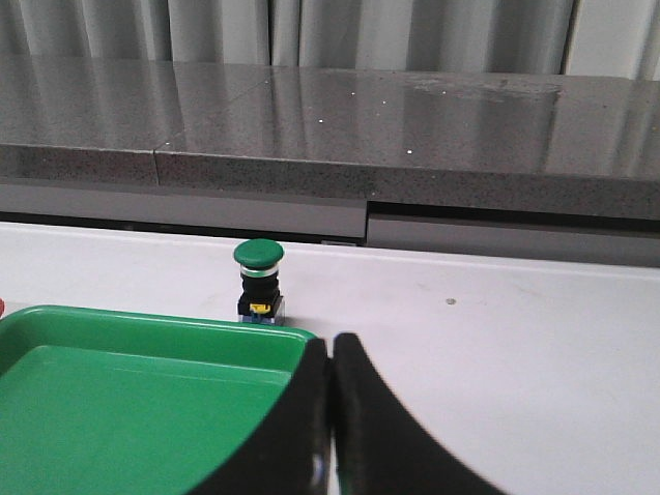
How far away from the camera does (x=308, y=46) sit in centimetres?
111.5

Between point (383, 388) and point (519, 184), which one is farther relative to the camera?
point (519, 184)

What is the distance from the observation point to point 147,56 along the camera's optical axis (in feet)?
3.872

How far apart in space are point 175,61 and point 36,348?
841mm

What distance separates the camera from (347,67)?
116.3cm

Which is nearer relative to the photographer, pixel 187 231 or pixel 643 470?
pixel 643 470

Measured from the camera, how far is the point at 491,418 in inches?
13.75

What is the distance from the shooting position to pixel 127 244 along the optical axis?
56.1 centimetres

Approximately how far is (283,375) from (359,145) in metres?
0.293

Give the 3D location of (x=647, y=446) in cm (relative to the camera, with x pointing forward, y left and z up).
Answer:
(33.1, -20.2, -12.7)

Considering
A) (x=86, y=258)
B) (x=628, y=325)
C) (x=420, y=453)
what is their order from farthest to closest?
(x=86, y=258), (x=628, y=325), (x=420, y=453)

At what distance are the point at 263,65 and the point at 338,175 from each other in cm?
66.1

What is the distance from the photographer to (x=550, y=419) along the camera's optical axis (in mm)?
349

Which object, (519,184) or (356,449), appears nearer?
(356,449)

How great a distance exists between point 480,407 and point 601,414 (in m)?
0.081

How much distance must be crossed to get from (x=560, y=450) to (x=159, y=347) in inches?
11.31

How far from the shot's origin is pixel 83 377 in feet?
1.229

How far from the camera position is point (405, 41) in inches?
42.95

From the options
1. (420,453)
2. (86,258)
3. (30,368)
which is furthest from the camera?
(86,258)

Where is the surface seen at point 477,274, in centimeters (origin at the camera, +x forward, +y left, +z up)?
(51.3, -14.7, -2.7)

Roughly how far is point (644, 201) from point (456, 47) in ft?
2.420

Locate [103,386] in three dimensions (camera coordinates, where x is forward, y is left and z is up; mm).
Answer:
(366, 161, -99)

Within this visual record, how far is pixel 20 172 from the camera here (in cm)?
56.2
